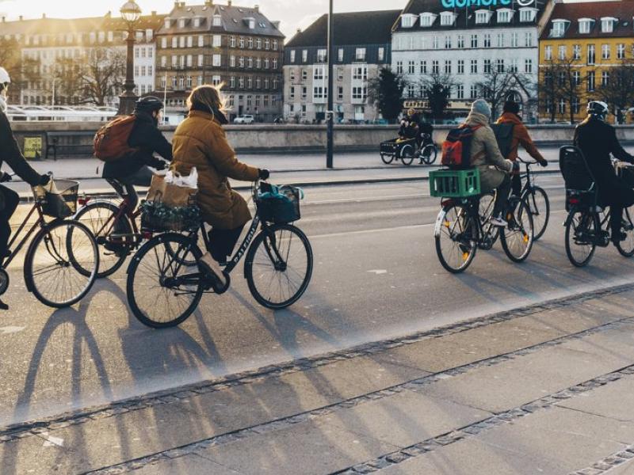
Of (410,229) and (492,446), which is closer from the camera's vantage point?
(492,446)

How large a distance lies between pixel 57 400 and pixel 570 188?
6.95 meters

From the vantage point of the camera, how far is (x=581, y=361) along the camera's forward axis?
7.04 metres

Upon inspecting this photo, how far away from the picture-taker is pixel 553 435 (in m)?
5.36

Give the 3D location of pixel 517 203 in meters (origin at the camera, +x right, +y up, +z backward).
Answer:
(2.09, 0.36, -11.49)

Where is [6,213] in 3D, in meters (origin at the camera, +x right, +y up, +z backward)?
(-2.21, 0.17, -7.73)

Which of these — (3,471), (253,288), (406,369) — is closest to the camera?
(3,471)

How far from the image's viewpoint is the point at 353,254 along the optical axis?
12.1 m

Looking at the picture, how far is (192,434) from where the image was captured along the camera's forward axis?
17.4 feet

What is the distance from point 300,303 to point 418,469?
4.26m

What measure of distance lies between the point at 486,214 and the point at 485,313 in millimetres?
2548

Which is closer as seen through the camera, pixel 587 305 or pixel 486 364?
pixel 486 364

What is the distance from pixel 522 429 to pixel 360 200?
48.8 feet

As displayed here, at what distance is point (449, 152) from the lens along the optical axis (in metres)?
10.8

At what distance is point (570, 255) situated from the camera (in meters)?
11.3

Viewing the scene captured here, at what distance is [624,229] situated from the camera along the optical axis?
38.9ft

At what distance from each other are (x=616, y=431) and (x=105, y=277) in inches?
222

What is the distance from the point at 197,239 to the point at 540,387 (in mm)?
2798

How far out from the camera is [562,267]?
37.5ft

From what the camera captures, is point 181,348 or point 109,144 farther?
point 109,144

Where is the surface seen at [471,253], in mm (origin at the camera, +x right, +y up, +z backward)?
(1523, -161, -10850)

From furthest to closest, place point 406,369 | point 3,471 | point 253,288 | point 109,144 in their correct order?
point 109,144
point 253,288
point 406,369
point 3,471

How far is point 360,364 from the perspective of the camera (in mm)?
6873
